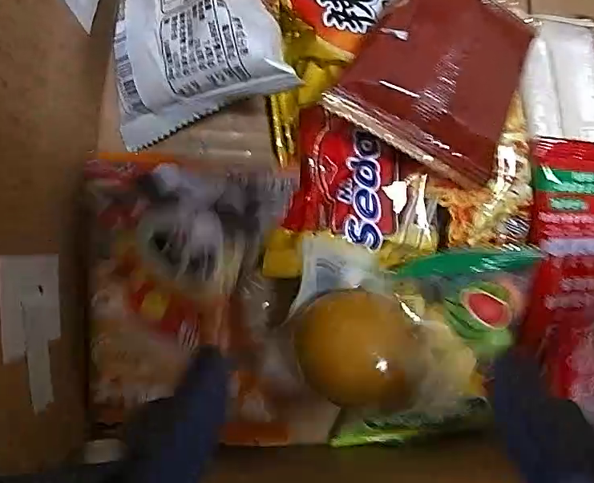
Along the camera's viewing axis, the spot at <542, 347> is 187 millimeters out.
In camera coordinates, the spot at <146, 86> has a depth of 162 millimeters.
Between the spot at <55, 225> and the spot at <540, 271>, the one closer to the camera is the spot at <55, 225>.
Taking depth into account, the spot at <549, 91> and the spot at <490, 243> are 73 millimeters apart.
The depth of the spot at <549, 91> is 182 millimeters.
From the spot at <146, 86> to the spot at <168, 166> it is 30 millimeters.
